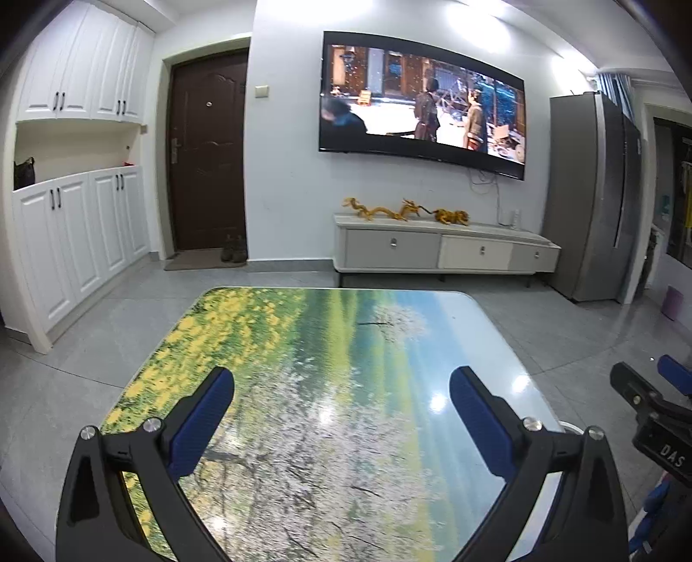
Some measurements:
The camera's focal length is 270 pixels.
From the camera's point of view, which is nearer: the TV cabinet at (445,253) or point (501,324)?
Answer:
Point (501,324)
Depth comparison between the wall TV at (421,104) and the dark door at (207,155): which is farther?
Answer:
The dark door
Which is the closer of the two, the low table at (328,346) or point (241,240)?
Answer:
The low table at (328,346)
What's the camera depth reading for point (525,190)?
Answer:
5.5 feet
